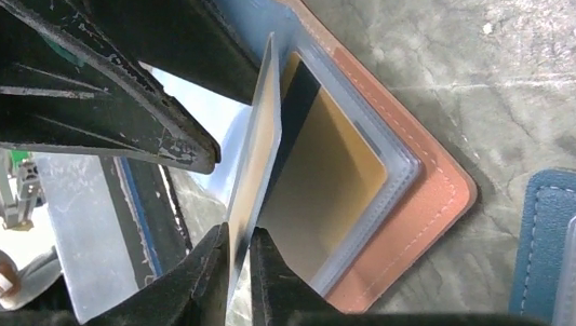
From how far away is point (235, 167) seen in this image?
7.50 inches

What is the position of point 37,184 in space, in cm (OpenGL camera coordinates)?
(-39.8, -3.3, -71.3)

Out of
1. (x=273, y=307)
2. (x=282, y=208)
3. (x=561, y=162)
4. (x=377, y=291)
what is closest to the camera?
(x=273, y=307)

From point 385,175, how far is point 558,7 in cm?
5.9

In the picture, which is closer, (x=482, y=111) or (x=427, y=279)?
(x=482, y=111)

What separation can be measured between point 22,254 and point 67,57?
3.553 ft

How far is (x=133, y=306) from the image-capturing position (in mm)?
80

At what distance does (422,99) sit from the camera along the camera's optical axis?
0.416ft

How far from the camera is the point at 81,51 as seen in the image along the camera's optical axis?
0.122 m

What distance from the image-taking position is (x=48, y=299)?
1.031 meters

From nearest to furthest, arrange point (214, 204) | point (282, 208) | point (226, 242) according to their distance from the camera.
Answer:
point (226, 242) → point (282, 208) → point (214, 204)

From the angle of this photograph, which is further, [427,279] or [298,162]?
[298,162]

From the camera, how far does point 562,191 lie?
0.100 meters

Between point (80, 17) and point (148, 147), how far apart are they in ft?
0.143

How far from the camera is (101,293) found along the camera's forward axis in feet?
1.646

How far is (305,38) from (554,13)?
0.075 m

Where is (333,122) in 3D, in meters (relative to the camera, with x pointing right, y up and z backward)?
(0.014, 0.013, -0.150)

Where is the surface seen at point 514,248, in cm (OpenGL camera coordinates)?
(5.4, -2.0, -11.4)

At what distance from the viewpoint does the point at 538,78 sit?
0.103 metres

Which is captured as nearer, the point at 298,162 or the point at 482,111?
the point at 482,111

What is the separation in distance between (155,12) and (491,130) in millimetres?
115

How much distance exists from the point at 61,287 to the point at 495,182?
44.48 inches

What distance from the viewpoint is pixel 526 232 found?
4.20 inches
